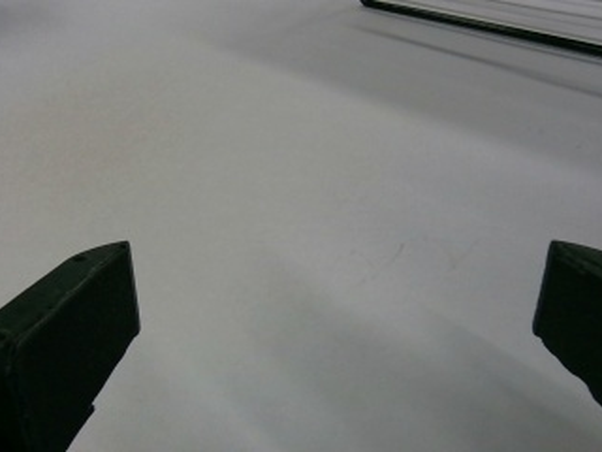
### So how much further back is the surface at 230,85 than the surface at 27,260, then? Roughly is fine.
5 centimetres

### Quick one: the surface at 307,430 nearer the lens than the surface at 490,119? Write 1 for yes and 0 for no.
1

### I want to know how far the surface at 70,153 is from the camera. Roughly is fine.
22 centimetres

### the depth at the surface at 429,366? Roughly is fine.
12 centimetres

### Checking: how far is the surface at 230,85 from the surface at 27,260? Roughly is fine.
14 centimetres

### In this picture, how far from the camera is the surface at 456,245? Roughly is fine.
14 centimetres

